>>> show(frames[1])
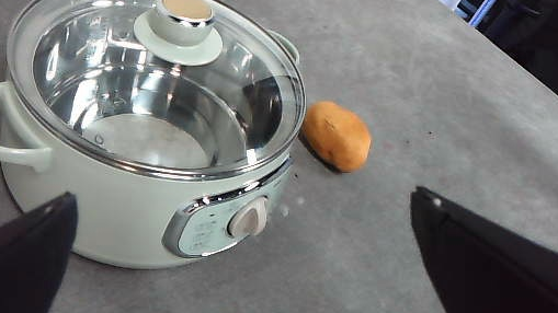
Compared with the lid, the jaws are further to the right in the image.
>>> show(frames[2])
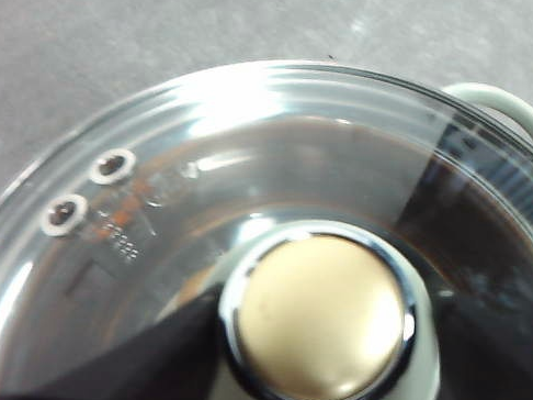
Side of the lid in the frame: left.
